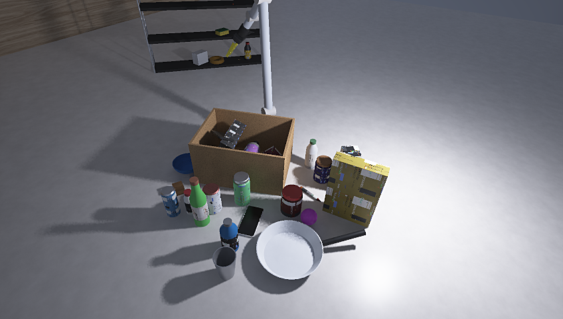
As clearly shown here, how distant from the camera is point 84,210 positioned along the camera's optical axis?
3.869ft

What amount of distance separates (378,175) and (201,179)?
0.760m

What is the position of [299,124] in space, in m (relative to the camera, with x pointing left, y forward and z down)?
(-0.105, 1.729, -0.207)

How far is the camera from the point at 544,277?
3.416ft

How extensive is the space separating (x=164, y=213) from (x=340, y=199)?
0.713 m

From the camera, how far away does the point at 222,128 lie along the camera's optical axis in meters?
1.470

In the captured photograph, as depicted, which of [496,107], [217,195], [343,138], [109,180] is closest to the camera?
[217,195]

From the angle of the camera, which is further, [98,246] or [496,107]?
[496,107]

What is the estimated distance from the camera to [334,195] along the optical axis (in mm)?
1149

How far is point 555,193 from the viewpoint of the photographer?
1.373 m

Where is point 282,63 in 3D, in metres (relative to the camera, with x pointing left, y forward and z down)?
(-0.008, 2.423, -0.800)

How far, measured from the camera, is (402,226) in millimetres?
1185

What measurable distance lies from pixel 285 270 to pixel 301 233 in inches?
6.38

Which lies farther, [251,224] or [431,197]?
[431,197]

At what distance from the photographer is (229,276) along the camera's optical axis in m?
0.969

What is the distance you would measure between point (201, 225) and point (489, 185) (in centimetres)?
134.5

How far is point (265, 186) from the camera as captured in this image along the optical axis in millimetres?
1263

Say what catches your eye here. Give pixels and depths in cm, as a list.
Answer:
- jar (322, 169): 129.0 cm
- cup (225, 260): 100.0 cm
- bottle (198, 203): 105.6 cm
- can (170, 201): 111.0 cm
